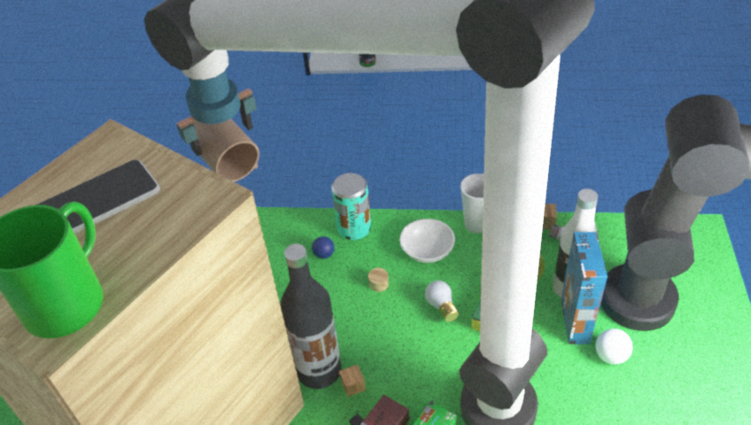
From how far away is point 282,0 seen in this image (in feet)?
2.97

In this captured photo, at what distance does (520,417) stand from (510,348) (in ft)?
0.62

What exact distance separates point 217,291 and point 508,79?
43.1cm

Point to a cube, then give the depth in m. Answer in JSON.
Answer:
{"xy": [352, 381], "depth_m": 1.242}

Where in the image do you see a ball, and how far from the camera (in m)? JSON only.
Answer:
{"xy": [614, 346], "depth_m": 1.235}

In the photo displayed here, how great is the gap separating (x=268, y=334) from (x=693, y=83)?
2185mm

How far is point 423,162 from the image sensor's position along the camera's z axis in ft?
8.31

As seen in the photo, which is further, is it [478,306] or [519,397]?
[478,306]

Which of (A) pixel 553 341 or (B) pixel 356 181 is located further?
(B) pixel 356 181

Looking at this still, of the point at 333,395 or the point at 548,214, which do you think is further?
the point at 548,214

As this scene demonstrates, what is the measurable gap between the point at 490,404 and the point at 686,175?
42.3cm

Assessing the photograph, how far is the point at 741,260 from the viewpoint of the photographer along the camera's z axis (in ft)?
7.15

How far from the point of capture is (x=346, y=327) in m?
1.35

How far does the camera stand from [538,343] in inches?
43.71

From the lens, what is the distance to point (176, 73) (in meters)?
2.95

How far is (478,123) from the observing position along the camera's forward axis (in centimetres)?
265.1

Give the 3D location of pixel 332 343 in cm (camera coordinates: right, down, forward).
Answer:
(-6.7, 20.4, 121.0)

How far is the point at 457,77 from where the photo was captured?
111.60 inches

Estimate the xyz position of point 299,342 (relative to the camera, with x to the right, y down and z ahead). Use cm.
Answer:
(-11.5, 19.7, 117.7)
